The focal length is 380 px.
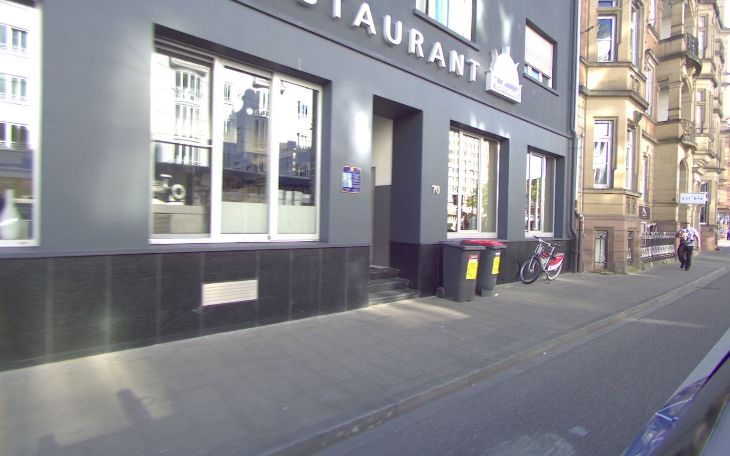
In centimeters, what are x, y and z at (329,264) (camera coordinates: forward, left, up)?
(560, 52, -52)

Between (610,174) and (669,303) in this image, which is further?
(610,174)

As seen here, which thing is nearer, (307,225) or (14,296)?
(14,296)

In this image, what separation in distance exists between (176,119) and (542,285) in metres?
8.14

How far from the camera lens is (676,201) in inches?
722

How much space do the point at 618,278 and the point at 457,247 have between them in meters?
6.46

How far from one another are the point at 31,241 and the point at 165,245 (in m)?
1.16

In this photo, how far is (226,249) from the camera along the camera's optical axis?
15.0ft

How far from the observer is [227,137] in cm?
651

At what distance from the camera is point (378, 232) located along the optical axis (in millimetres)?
8068

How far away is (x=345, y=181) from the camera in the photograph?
19.2 feet

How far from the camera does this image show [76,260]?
3626 mm

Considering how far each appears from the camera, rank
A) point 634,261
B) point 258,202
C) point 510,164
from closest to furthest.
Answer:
point 258,202
point 510,164
point 634,261

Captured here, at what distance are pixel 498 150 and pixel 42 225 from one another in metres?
8.72

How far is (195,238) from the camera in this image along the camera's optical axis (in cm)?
467

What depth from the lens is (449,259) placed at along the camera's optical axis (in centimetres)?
703

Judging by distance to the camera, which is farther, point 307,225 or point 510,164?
point 510,164

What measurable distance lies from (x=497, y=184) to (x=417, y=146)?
3.18 m

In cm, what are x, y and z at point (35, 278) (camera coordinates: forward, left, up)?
(344, 299, -44)

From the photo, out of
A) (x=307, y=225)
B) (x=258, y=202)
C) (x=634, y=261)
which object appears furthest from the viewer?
(x=634, y=261)

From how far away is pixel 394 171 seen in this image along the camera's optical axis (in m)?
7.65

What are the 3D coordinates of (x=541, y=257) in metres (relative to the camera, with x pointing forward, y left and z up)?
(9.50, -4.34, -0.71)

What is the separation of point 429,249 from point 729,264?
1724 cm
